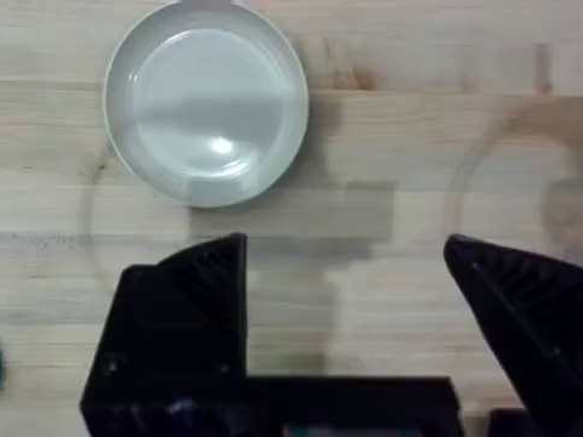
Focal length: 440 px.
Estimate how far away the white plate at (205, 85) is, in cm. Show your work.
True span ≈ 18.4 cm
Edge pixels: (113, 59), (299, 144)
Apparent span = sqrt((299 - 113)^2 + (144 - 59)^2) = 205 px
Depth = focal length * true span / apparent span = 440 * 18.4 / 205 = 39.5 cm
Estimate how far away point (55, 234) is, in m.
0.420
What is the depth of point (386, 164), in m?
0.419
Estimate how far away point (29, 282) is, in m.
0.427
